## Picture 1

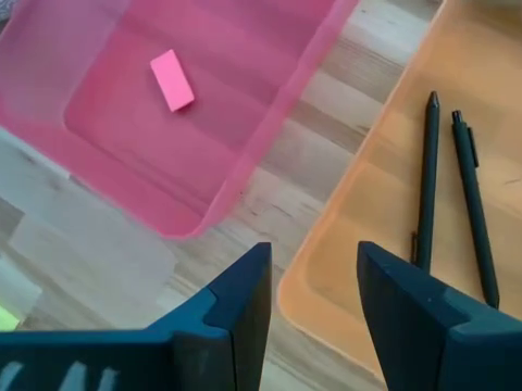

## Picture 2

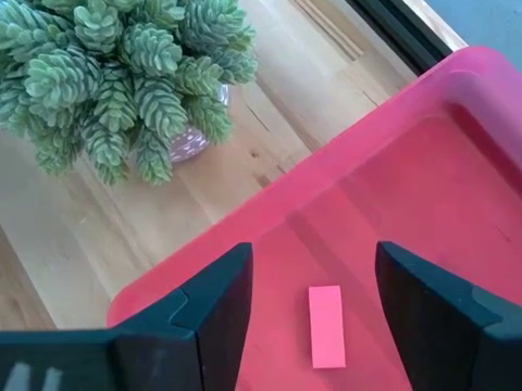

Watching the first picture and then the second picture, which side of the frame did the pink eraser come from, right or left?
Left
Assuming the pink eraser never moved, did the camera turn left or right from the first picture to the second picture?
Left
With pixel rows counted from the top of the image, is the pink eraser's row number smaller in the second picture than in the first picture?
No
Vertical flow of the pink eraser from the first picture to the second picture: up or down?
Down
